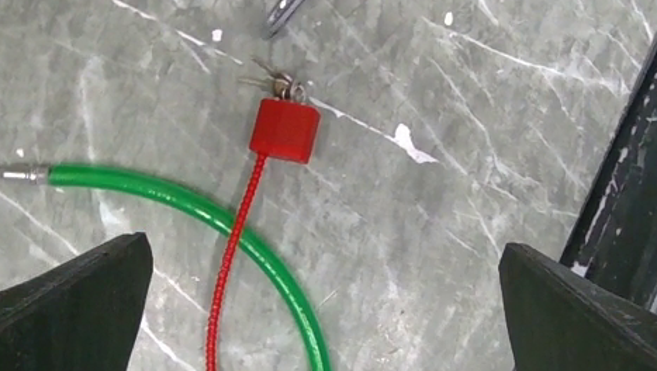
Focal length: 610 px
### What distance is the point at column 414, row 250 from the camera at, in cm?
Around 37.5 centimetres.

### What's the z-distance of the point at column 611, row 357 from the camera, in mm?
Close to 86 millimetres.

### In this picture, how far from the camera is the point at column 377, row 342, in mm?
Somewhere near 371 millimetres.

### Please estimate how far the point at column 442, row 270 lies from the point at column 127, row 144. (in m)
Best guess: 0.203 metres.

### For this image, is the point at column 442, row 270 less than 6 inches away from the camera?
Nope.

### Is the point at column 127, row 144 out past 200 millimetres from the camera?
Yep.

